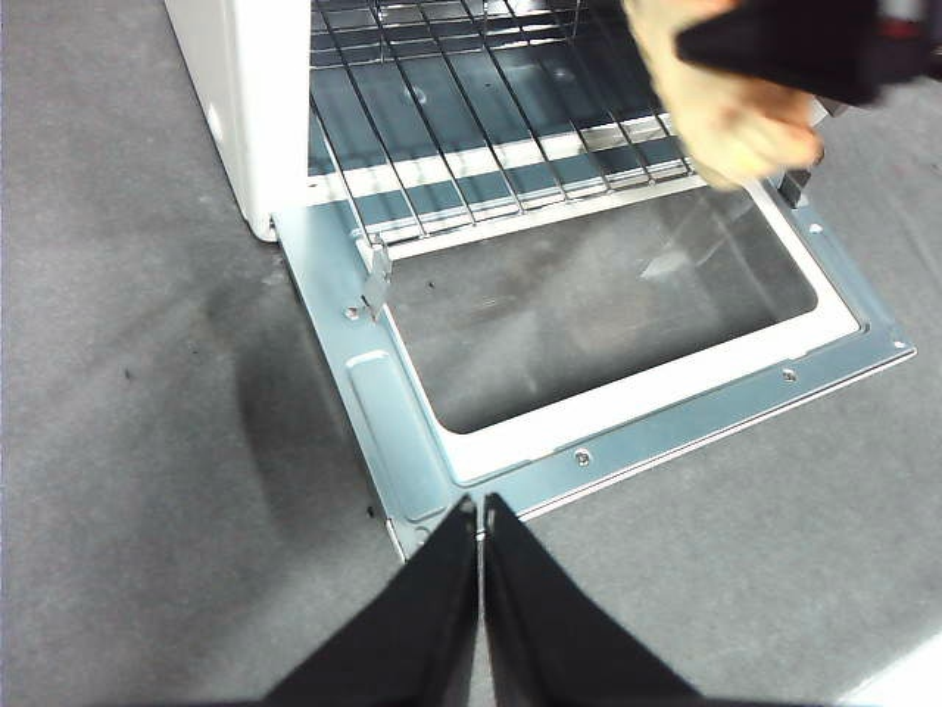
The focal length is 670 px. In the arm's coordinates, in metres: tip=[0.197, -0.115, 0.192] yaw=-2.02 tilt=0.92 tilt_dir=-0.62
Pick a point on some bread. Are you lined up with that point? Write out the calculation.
Bread: pixel (736, 111)
Going straight down, the gripper lands at: (393, 646)
Offset right in the picture ≈ 0.113 m
Offset up in the picture ≈ 0.184 m
Picture right, in the arm's axes = (cos(yaw), sin(yaw)) = (cos(-2.02), sin(-2.02)) = (-0.434, -0.901)
Picture up, in the arm's axes = (-sin(yaw), cos(yaw)) = (0.901, -0.434)
Move = offset right × picture right + offset up × picture up = 0.113 × (-0.434, -0.901) + 0.184 × (0.901, -0.434) = (0.117, -0.182) m
Goal = tip + move = (0.197, -0.115) + (0.117, -0.182) = (0.314, -0.297) m
Length of the move = √(0.117² + (-0.182)²) = 0.216 m
Lined up (within 0.02 m)? 0.216 ≥ 0.02, so no
